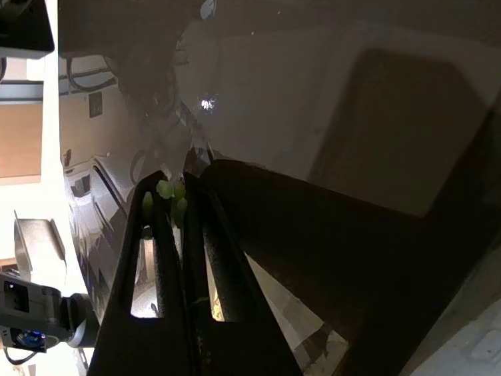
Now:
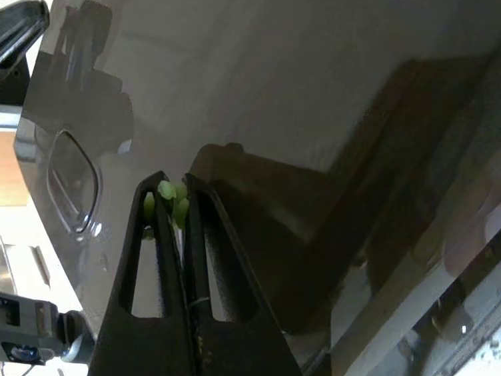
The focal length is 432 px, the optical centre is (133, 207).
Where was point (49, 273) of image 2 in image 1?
[65, 248]
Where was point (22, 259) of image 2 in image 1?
[37, 234]
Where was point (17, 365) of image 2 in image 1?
[20, 351]
